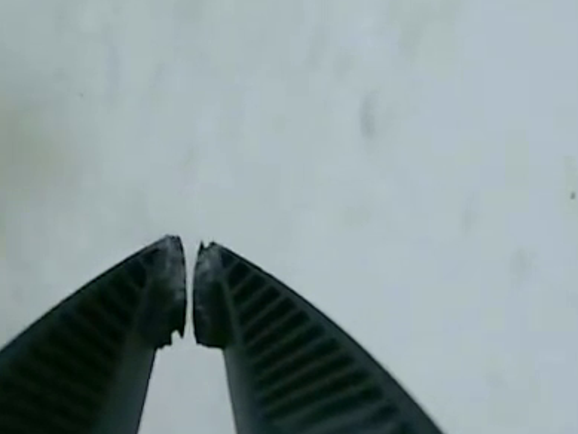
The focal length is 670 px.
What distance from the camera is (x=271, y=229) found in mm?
188

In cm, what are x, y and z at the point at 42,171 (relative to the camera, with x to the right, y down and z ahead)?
(-6.4, -1.2, 16.9)

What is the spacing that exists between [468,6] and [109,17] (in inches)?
4.07

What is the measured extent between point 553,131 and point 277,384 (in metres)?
0.147

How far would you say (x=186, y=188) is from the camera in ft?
0.592

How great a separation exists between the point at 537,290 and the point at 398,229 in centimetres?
4.9

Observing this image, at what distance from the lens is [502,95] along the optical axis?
0.206 m

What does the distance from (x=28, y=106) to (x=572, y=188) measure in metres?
0.160

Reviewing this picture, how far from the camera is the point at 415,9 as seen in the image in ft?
0.642

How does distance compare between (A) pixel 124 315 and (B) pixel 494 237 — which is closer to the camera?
(A) pixel 124 315

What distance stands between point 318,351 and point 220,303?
21mm

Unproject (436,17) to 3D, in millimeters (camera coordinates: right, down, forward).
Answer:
(42, -58, 198)

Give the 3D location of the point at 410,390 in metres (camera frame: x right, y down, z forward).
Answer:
(0.035, 0.050, 0.205)

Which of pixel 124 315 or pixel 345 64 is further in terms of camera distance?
pixel 345 64

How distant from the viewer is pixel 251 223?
187mm

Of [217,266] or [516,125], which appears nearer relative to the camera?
[217,266]

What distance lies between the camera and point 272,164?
18.7 centimetres

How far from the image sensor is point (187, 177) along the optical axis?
0.180 m

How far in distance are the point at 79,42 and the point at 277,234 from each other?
0.074 meters

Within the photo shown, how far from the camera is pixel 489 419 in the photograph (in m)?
0.214

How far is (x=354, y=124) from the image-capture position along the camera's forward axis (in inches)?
7.61
